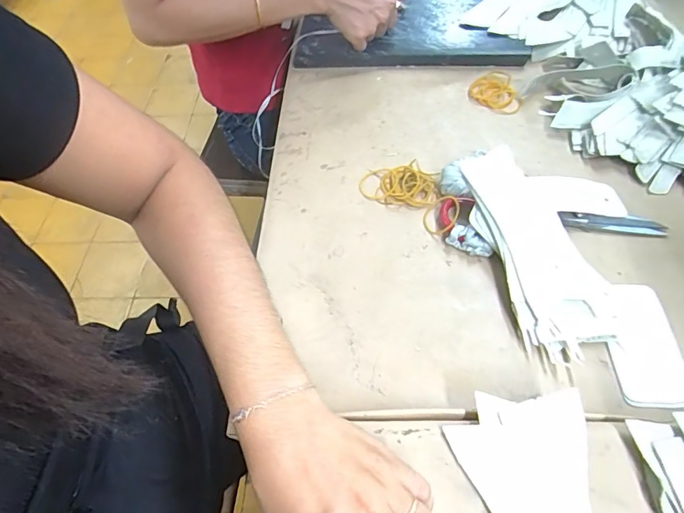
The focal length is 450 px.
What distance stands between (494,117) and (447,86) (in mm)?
76

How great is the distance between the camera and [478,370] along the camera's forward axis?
0.381 metres

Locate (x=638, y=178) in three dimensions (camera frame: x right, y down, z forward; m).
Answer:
(0.311, -0.082, 0.468)

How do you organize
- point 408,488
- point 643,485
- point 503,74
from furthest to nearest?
point 503,74
point 643,485
point 408,488

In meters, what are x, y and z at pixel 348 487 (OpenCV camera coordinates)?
(0.004, 0.126, 0.242)

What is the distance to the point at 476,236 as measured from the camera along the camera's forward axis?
0.426 m

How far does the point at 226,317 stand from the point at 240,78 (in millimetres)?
498

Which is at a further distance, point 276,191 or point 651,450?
point 276,191

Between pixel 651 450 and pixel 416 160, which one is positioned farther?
pixel 416 160

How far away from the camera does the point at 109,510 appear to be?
0.302 m

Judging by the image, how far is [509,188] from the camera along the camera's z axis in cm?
42.9

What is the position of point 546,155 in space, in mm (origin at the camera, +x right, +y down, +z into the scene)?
(231, -115, 504)

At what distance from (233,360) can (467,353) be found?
0.211 meters

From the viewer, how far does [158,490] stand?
0.327 m

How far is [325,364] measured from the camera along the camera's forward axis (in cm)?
38.9

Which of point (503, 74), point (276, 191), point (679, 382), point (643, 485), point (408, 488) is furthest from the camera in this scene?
point (503, 74)

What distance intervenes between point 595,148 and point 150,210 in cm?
45.5

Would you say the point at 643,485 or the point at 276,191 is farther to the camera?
the point at 276,191

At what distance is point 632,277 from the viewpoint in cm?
41.6

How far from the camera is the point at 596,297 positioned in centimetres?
39.0

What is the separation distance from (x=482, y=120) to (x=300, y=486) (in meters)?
0.458

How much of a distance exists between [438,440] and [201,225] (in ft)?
0.742

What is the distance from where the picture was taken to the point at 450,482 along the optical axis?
304 mm
